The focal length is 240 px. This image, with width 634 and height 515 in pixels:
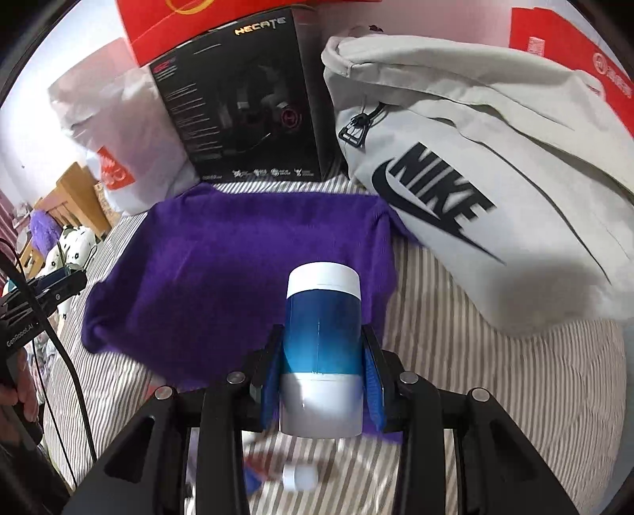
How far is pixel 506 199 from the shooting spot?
0.119 metres

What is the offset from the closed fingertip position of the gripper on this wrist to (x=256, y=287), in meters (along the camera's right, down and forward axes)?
(-0.065, -0.019, 0.101)

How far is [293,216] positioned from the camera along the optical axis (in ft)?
0.850

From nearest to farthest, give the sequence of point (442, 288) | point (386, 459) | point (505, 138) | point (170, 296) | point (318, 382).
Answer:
point (318, 382)
point (505, 138)
point (386, 459)
point (442, 288)
point (170, 296)

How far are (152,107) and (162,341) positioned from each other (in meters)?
0.316

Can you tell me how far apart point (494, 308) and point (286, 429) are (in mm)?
178

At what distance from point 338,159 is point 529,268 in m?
0.281

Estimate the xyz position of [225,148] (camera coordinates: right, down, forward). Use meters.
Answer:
(-0.134, -0.168, 0.289)

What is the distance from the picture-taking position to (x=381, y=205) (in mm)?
218

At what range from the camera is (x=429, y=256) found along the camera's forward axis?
22.9 centimetres

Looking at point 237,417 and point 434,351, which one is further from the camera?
point 434,351

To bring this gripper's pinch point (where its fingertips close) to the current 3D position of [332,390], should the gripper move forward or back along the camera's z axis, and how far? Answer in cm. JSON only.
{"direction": "back", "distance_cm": 4.5}

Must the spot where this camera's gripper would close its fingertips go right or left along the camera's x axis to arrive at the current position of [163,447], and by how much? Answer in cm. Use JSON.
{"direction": "left", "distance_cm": 4.3}

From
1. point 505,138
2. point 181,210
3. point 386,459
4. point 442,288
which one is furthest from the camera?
point 181,210

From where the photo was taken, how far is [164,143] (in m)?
0.274

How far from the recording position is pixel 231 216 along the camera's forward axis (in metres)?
0.278

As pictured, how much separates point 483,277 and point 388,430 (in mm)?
147

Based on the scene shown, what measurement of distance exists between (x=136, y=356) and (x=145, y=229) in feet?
0.600

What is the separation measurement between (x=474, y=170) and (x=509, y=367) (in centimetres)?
16.7

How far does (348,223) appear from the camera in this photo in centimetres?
23.8

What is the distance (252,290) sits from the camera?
22.9 centimetres

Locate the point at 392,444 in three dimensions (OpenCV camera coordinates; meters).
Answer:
(0.052, 0.131, 0.142)

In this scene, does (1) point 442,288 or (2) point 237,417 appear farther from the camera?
(1) point 442,288

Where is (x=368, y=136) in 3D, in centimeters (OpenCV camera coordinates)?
(4.5, -13.1, 21.2)

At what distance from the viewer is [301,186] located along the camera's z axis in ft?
1.037

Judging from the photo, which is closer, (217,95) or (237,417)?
(237,417)

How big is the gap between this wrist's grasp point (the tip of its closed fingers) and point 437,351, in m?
0.111
